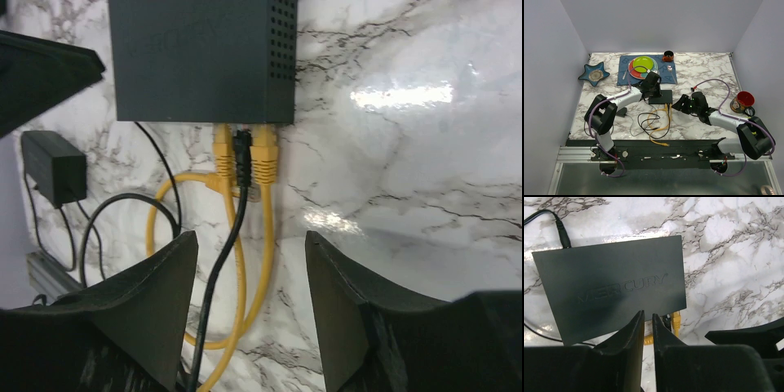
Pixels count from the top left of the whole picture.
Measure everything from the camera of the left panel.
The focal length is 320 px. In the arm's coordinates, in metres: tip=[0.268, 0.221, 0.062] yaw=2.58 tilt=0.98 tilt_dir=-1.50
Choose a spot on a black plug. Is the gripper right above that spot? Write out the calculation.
Black plug: at (241, 151)
Where the gripper would land: (306, 222)
Gap right in the image ≈ -0.032 m
Gap up in the image ≈ 0.040 m
Image right, in the arm's axes = (cos(yaw), sin(yaw)) = (cos(2.58), sin(2.58)) = (-0.846, 0.533)
Image up, in the arm's axes = (-sin(yaw), cos(yaw)) = (-0.533, -0.846)
Move = gap right · image right + gap up · image up = -0.032 · (-0.846, 0.533) + 0.040 · (-0.533, -0.846) = (0.006, -0.051) m
Goal = tip + move = (0.268, 0.221) + (0.006, -0.051) = (0.274, 0.170) m
Length of the move = √(0.006² + (-0.051)²) = 0.051 m
Lined up (within 0.02 m)? 0.051 ≥ 0.02, so no
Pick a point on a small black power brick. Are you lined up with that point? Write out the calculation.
Small black power brick: at (53, 167)
Where the gripper would land: (306, 222)
Gap right in the image ≈ -0.306 m
Gap up in the image ≈ 0.027 m
Image right, in the arm's axes = (cos(yaw), sin(yaw)) = (cos(2.58), sin(2.58)) = (-0.846, 0.533)
Image up, in the arm's axes = (-sin(yaw), cos(yaw)) = (-0.533, -0.846)
Move = gap right · image right + gap up · image up = -0.306 · (-0.846, 0.533) + 0.027 · (-0.533, -0.846) = (0.244, -0.186) m
Goal = tip + move = (0.268, 0.221) + (0.244, -0.186) = (0.512, 0.035) m
Length of the move = √(0.244² + (-0.186)²) = 0.307 m
Lined up (within 0.02 m)? 0.307 ≥ 0.02, so no
